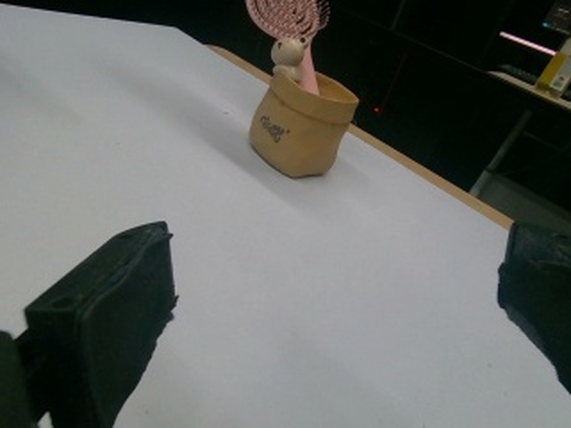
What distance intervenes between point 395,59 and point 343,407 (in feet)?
6.199

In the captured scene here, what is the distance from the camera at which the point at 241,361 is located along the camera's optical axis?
18.0 centimetres

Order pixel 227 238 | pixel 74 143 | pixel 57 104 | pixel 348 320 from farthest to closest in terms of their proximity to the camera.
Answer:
pixel 57 104 → pixel 74 143 → pixel 227 238 → pixel 348 320

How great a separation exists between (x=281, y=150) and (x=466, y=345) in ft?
0.667

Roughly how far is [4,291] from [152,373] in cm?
7.6

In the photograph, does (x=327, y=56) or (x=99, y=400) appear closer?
(x=99, y=400)

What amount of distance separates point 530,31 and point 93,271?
5.560 ft

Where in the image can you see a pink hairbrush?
(288,16)

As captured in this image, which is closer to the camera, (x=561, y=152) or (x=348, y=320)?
(x=348, y=320)

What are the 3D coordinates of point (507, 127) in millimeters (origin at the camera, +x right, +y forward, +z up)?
(865, 1462, 337)

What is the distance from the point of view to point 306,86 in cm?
33.8

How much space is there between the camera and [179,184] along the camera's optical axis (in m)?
0.282

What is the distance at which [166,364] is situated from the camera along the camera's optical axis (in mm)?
168

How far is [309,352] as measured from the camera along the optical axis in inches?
7.64

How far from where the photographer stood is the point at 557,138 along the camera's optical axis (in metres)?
1.419

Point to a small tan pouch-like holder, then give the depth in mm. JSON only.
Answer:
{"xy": [302, 125], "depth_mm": 316}

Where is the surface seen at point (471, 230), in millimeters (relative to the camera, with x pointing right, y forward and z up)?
(182, 369, -17)

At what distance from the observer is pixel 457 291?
0.276 meters

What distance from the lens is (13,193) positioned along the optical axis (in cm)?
22.6
